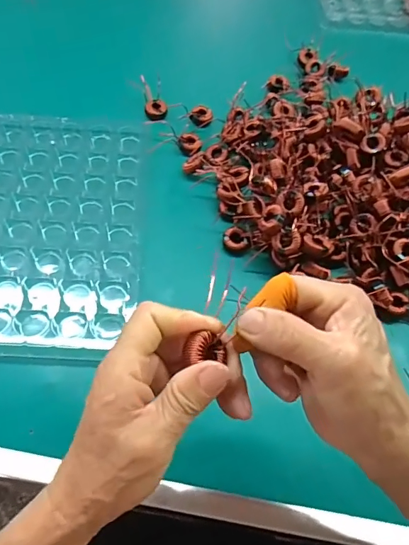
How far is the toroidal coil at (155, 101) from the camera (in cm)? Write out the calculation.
Opposite edges: (144, 75), (150, 121)
Actual span: about 5.8 cm
Span in pixels = sqrt((150 - 144)^2 + (121 - 75)^2) = 46 px
Focal length: about 430 px
Depth = focal length * actual span / span in pixels = 430 * 5.8 / 46 = 54.2 cm
